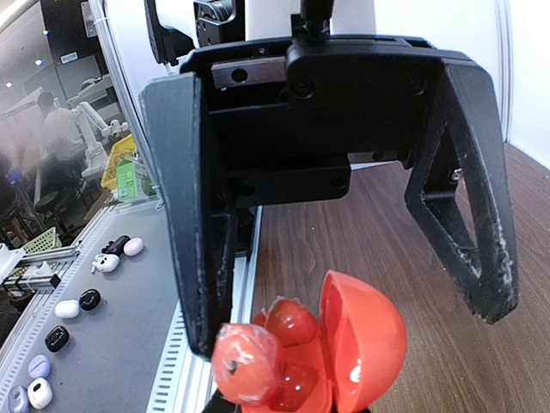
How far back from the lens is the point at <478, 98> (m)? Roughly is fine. About 0.07 meters
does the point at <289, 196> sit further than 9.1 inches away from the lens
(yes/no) No
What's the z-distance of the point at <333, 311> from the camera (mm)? About 71 millimeters
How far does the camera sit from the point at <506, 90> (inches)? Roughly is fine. About 24 inches
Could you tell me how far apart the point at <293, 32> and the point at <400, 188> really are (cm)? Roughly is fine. About 54 centimeters
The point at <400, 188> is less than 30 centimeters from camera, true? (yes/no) No
